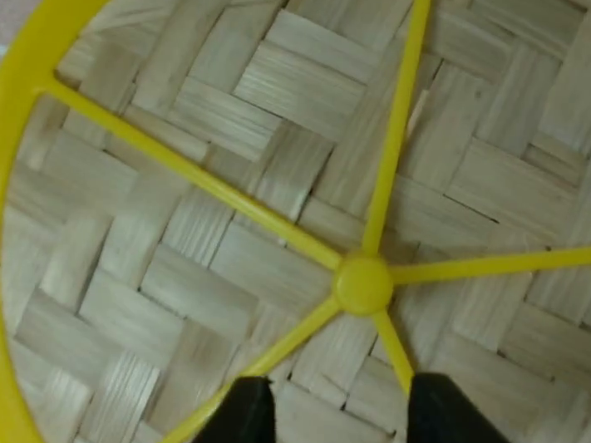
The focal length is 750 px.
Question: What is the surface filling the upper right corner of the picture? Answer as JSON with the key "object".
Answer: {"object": "surface woven from flat, pale strips"}

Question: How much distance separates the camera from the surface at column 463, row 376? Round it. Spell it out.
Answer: Nineteen centimetres.

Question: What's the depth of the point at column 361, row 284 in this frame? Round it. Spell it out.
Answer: Seventeen centimetres.

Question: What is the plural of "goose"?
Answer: Geese

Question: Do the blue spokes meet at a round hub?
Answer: They meet at a round hub, but they're yellow, not blue.

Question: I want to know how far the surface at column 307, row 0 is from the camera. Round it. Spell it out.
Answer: Twenty centimetres.

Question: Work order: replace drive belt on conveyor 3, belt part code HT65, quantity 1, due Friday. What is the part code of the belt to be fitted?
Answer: HT65

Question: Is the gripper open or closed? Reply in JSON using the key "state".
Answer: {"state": "open"}

